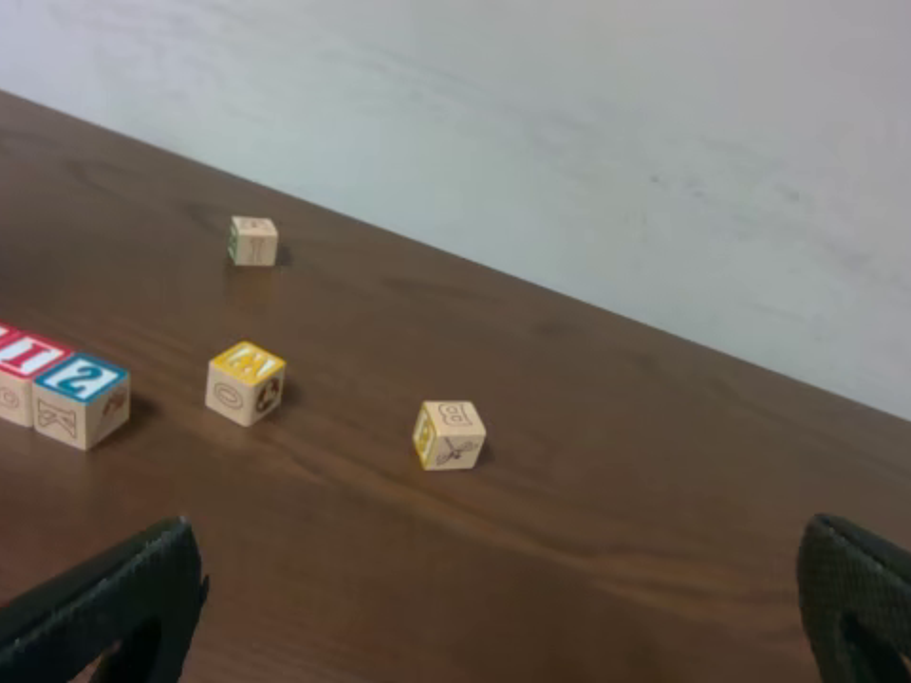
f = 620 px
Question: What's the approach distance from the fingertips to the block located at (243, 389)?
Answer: About 8.5 in.

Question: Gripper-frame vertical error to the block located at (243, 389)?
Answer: Down by 3.6 in.

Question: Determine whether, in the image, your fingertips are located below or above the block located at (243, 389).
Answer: Below.

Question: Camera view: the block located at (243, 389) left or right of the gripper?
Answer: Left.

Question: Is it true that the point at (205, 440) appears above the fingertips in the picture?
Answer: Yes.

